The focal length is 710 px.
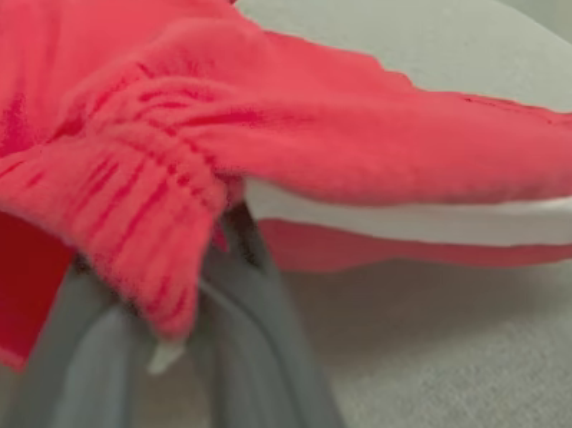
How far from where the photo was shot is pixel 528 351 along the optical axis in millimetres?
285

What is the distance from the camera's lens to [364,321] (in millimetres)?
251

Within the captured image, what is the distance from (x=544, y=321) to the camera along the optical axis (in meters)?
0.304

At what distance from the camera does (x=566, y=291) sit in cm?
32.8

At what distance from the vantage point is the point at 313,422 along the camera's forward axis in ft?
0.221

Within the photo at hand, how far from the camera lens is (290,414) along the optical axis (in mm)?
68

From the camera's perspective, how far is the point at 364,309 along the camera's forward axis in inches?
10.00
